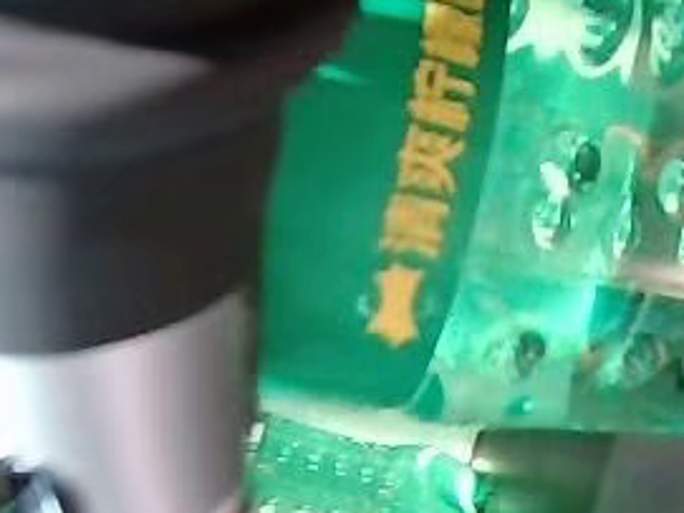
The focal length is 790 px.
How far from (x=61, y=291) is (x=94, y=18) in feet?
0.07

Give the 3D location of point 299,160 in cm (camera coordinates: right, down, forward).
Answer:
(-0.4, -1.0, 8.3)

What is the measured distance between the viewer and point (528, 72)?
0.269ft

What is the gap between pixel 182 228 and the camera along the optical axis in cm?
6.4

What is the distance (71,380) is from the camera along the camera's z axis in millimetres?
69

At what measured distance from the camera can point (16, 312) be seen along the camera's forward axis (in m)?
0.07

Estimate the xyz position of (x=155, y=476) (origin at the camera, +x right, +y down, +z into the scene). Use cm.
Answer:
(-1.6, 2.0, 7.6)

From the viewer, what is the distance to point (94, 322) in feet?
0.22

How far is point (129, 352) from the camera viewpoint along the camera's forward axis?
0.07 metres

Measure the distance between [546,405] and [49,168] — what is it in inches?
2.40

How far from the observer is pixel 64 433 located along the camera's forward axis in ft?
0.24

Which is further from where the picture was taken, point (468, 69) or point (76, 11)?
point (468, 69)

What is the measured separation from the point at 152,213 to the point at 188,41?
0.01 meters

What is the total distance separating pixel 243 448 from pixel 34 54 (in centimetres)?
4.4

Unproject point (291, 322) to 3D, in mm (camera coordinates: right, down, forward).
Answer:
(-5, 7, 88)

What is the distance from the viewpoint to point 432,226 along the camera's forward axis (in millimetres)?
83

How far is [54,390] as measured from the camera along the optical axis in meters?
0.07
